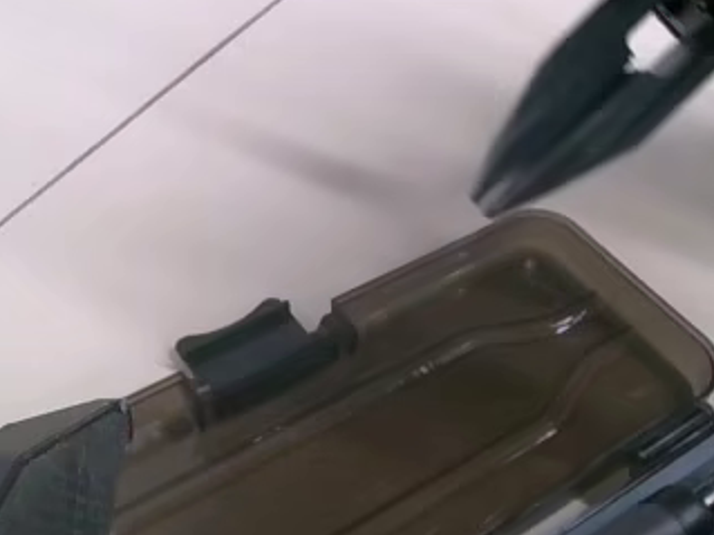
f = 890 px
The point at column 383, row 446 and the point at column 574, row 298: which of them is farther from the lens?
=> the point at column 574, row 298
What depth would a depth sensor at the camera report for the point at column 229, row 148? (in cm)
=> 30.7 centimetres
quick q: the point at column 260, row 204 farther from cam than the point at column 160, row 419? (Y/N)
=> Y
